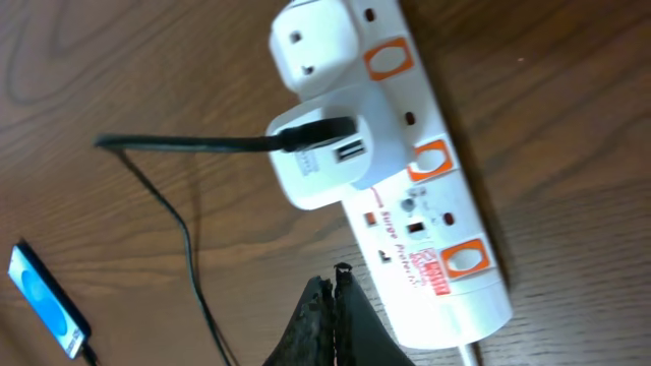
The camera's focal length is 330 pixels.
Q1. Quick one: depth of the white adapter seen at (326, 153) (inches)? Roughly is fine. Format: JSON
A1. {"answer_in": 6}

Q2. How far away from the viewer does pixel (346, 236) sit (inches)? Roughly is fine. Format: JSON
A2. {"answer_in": 9}

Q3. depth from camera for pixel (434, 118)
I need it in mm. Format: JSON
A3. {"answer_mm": 162}

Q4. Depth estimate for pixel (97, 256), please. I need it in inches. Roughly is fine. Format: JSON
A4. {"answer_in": 14}

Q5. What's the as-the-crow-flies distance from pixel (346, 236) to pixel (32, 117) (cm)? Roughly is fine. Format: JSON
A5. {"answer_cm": 37}

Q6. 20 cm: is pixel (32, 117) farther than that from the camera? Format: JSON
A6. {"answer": true}

